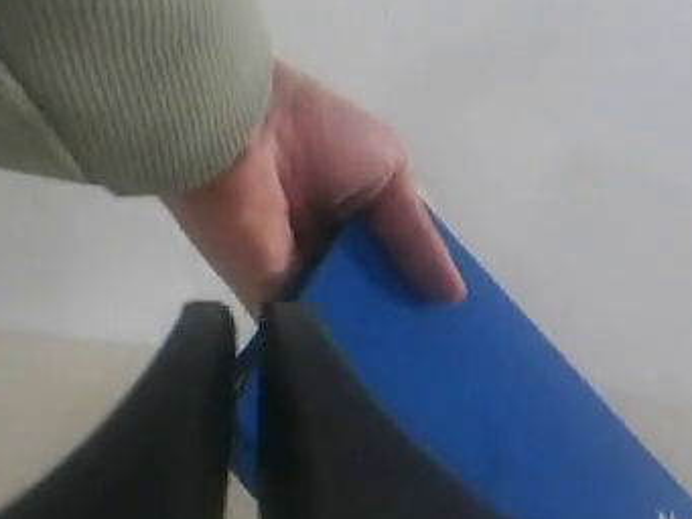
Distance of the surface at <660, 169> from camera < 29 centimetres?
no
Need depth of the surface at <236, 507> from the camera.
11.8 centimetres
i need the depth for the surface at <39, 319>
67.6 centimetres
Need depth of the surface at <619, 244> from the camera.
71.4 centimetres
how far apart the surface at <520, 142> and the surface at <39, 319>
34.2 centimetres
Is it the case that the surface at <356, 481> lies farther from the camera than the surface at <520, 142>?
no
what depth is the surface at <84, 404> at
64.4 centimetres
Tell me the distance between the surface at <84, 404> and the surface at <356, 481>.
59.5 centimetres
